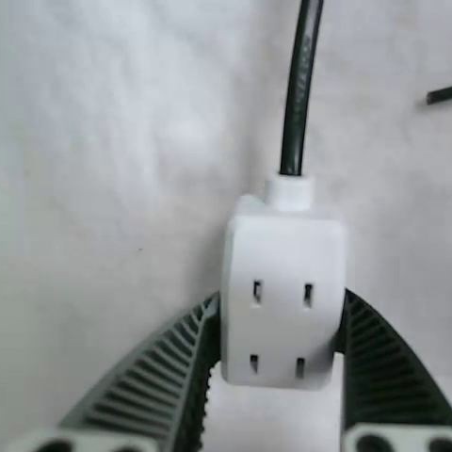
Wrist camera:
I need the length of the white plastic socket block seen at (284, 266). [m]

0.051

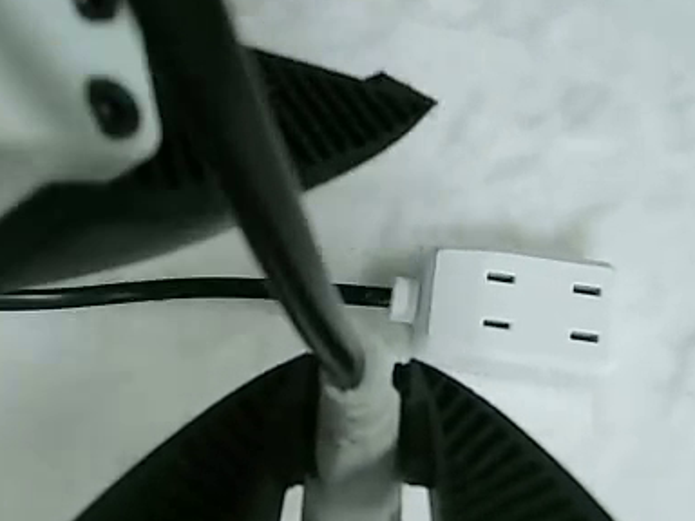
I need the length of the white plug seen at (485, 312). [m]

0.054

